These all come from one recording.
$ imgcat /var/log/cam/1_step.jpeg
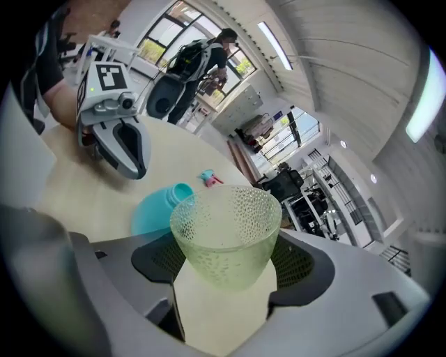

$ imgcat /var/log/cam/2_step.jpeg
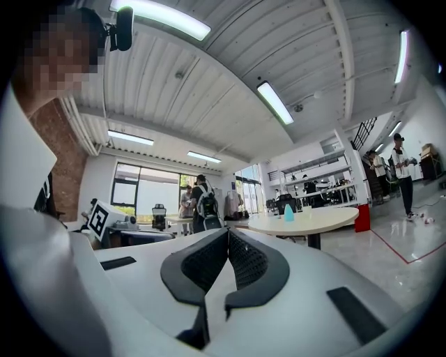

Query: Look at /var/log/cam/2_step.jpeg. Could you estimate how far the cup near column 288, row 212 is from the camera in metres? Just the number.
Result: 0.79
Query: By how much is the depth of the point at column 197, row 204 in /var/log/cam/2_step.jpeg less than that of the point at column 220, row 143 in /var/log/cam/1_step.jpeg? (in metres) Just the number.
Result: 1.50
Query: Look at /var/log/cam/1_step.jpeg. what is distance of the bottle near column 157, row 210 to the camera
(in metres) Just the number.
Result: 0.10
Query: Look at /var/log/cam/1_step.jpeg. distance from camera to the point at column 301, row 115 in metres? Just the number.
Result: 4.17
